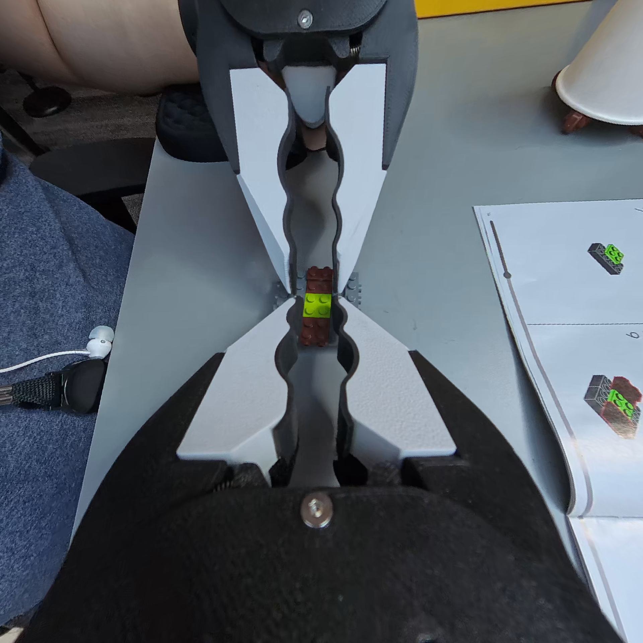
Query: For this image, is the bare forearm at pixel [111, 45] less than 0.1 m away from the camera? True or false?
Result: False
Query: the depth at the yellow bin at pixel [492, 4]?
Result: Approx. 0.303 m
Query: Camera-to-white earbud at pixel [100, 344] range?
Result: Approx. 0.164 m
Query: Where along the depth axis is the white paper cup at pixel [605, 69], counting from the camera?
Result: Approx. 0.195 m
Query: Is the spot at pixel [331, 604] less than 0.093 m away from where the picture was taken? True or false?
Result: True
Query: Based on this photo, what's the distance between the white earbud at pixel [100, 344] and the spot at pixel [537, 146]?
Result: Approx. 0.356 m
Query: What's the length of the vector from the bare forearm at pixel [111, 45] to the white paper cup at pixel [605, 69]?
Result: Approx. 0.385 m
